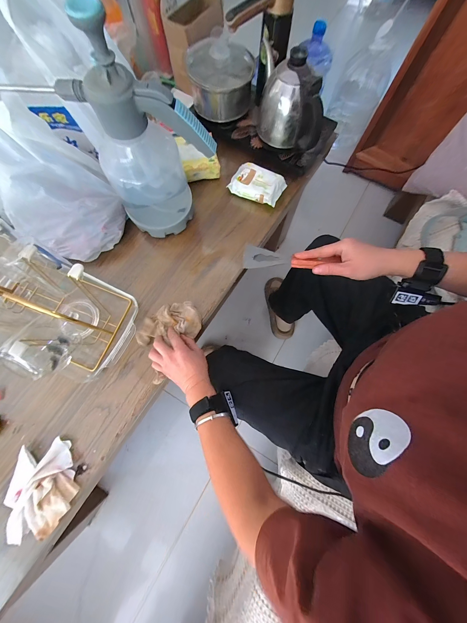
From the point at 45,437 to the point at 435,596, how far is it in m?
0.59

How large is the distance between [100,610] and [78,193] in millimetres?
1605

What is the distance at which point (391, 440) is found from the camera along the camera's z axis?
195 mm

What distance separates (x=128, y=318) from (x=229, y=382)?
26.2cm

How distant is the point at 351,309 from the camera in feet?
1.70

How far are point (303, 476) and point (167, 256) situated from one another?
616 mm

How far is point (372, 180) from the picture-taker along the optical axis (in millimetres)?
1262

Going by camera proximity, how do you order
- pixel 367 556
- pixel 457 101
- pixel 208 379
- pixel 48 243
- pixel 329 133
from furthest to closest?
pixel 457 101 → pixel 329 133 → pixel 48 243 → pixel 208 379 → pixel 367 556

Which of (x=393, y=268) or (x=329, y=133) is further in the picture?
(x=329, y=133)

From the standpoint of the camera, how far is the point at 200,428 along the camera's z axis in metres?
0.37

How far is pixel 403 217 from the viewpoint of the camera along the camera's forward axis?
1.12 meters

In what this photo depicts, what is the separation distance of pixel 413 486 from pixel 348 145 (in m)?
1.80

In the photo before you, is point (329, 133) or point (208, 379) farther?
point (329, 133)

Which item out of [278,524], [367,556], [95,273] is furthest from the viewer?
[95,273]

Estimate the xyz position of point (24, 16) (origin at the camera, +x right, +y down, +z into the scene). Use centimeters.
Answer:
(-28.4, -40.2, 30.4)

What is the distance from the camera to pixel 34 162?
0.39 m

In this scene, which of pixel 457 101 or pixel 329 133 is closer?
pixel 329 133

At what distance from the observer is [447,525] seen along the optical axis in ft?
0.43

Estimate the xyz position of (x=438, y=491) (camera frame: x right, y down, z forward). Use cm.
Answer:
(13.4, 11.7, 14.6)

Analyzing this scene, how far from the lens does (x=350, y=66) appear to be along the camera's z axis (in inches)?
44.38

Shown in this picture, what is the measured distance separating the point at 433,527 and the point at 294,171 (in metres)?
0.68

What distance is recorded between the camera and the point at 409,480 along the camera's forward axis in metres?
0.16

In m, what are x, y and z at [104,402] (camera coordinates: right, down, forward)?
(-0.263, 0.187, 0.457)
